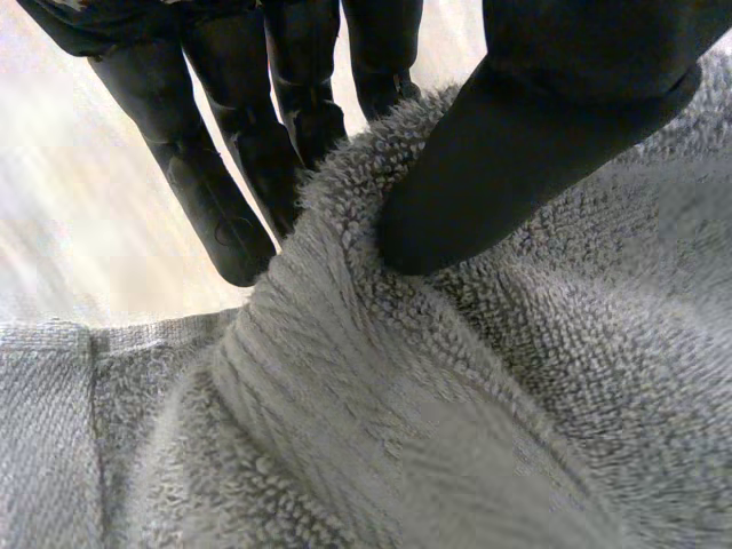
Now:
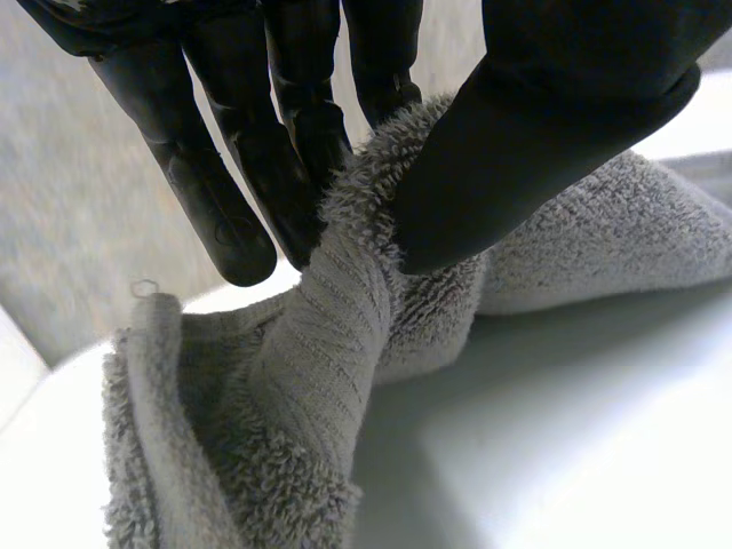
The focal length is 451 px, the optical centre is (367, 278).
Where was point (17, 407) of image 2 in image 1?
out of view
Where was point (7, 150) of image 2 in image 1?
[86, 298]
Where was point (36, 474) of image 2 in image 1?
out of view
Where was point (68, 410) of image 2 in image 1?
out of view
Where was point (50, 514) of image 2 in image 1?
out of view
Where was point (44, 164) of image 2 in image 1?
[123, 308]
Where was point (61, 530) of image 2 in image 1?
out of view
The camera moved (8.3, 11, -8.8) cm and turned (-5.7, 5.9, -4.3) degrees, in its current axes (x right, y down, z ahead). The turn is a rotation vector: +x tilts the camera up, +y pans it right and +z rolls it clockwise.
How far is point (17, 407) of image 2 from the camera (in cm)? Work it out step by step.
Same point in image 1: out of view, so can't triangulate
Depth ≈ 53.4 cm
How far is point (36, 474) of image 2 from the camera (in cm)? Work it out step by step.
Same point in image 1: out of view, so can't triangulate
Depth ≈ 37.9 cm
